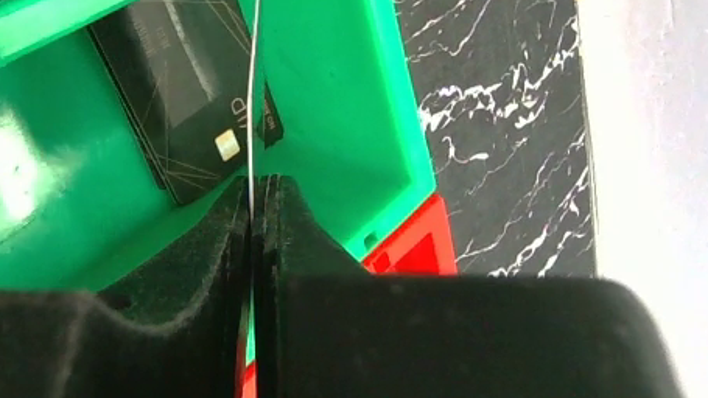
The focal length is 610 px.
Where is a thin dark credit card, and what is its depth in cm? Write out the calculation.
Pixel: (173, 48)
Opposite edges: (128, 113), (248, 61)
Size in the image = √((248 - 128)² + (113 - 61)²) = 131 px
Actual size ≈ 5.0 cm
Distance = focal length · actual size / size in the image = 610 · 5.0 / 131 = 23.3 cm
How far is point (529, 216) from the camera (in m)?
0.434
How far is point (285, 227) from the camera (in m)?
0.107
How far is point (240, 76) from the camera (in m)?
0.238
